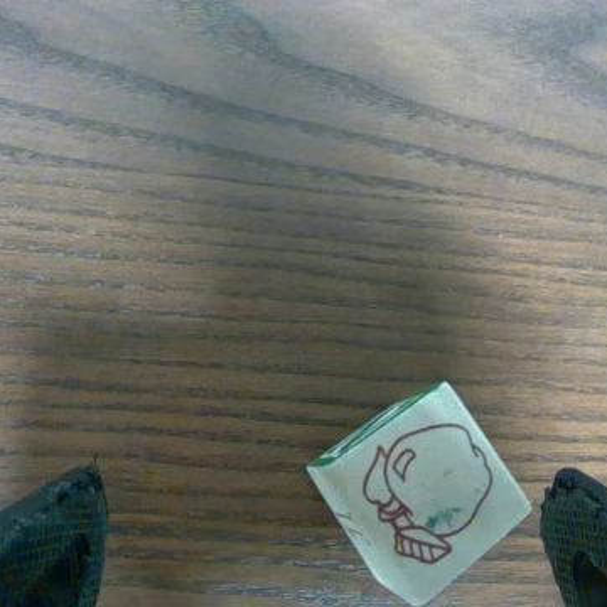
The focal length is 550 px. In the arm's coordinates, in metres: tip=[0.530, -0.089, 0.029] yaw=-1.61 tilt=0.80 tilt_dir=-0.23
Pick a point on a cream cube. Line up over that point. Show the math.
Cream cube: pixel (413, 479)
Going straight down, the gripper lands at: (293, 495)
Gap right in the image ≈ 0.019 m
Gap up in the image ≈ 0.004 m
Image right, in the arm's axes = (cos(yaw), sin(yaw)) = (cos(-1.61), sin(-1.61)) = (-0.039, -0.999)
Image up, in the arm's axes = (-sin(yaw), cos(yaw)) = (0.999, -0.039)
Move = gap right · image right + gap up · image up = 0.019 · (-0.039, -0.999) + 0.004 · (0.999, -0.039) = (0.003, -0.019) m
Target = tip + move = (0.530, -0.089) + (0.003, -0.019) = (0.533, -0.108) m
Length of the move = √(0.003² + (-0.019)²) = 0.019 m
Lined up before moving (within 0.02 m)? 0.019 < 0.02, so yes
